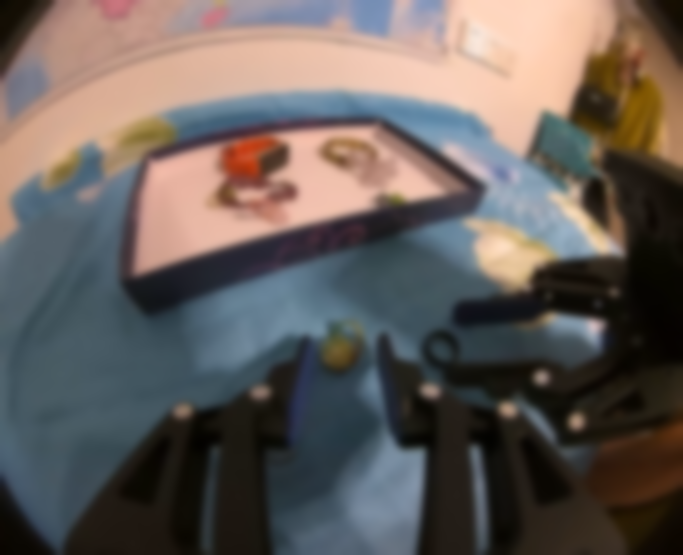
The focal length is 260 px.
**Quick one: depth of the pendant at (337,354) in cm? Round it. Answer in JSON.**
{"answer_cm": 12}

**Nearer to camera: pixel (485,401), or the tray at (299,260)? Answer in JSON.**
{"answer": "pixel (485,401)"}

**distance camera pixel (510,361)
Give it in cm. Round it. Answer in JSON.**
{"answer_cm": 10}

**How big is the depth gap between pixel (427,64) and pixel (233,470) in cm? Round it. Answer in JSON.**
{"answer_cm": 32}

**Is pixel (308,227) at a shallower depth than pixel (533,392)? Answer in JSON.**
{"answer": false}

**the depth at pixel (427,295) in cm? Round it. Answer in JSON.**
{"answer_cm": 16}

